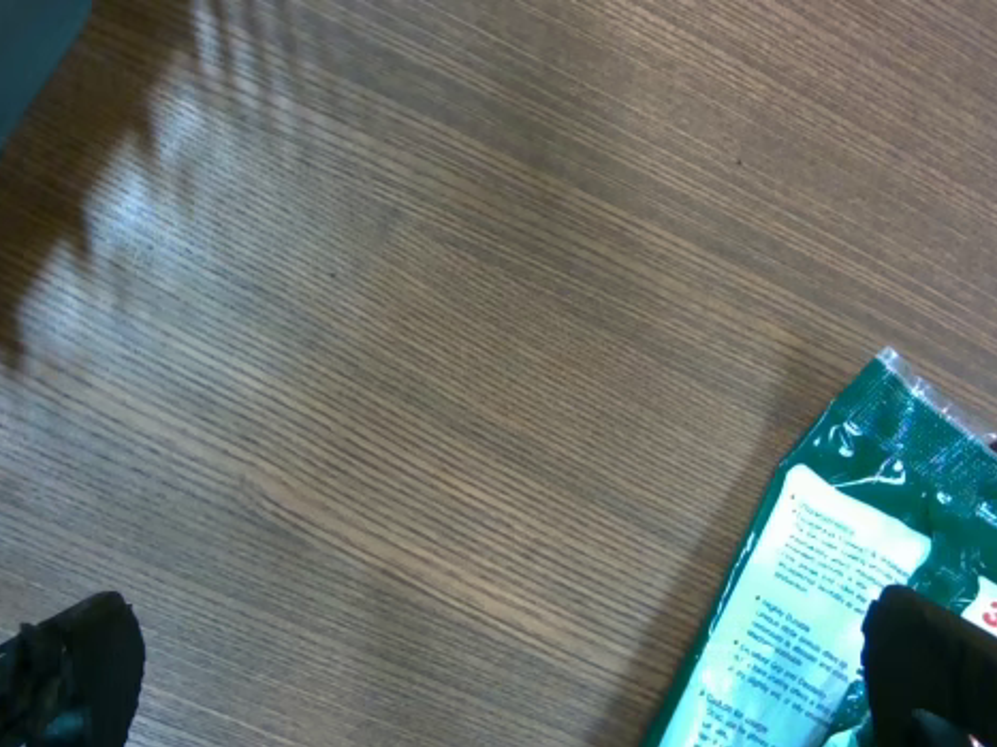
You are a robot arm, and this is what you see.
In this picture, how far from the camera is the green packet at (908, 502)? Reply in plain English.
The image puts the green packet at (908, 502) at a depth of 228 millimeters.

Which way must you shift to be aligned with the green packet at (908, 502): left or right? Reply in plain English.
The green packet at (908, 502) lies to the gripper's right.

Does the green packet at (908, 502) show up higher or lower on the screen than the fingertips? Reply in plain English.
In the 2D image, the green packet at (908, 502) appears higher than the fingertips.

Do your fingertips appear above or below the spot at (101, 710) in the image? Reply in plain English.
In the image, the fingertips are above the spot at (101, 710).

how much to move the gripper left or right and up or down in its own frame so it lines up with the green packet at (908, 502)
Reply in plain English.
In the gripper's frame, pointing the fingers straight at the green packet at (908, 502) calls for a shift of 134 millimeters right and 63 millimeters down.

